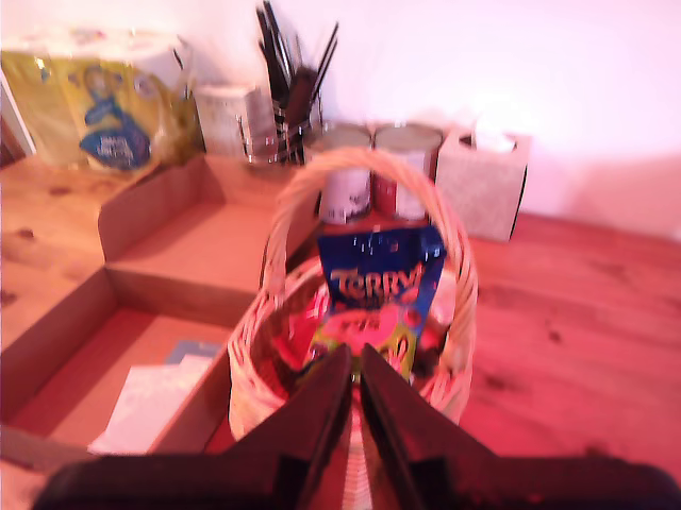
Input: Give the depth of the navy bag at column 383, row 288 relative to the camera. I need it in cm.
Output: Roughly 39 cm from the viewpoint.
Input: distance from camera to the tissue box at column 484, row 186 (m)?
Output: Roughly 0.63 m from the viewpoint.
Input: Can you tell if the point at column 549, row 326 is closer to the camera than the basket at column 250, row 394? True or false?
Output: False.
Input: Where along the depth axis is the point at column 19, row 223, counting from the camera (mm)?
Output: Roughly 742 mm from the viewpoint.
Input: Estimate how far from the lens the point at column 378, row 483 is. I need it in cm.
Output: 10 cm.
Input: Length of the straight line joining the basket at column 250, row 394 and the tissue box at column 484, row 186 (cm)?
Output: Best guess: 44 cm.
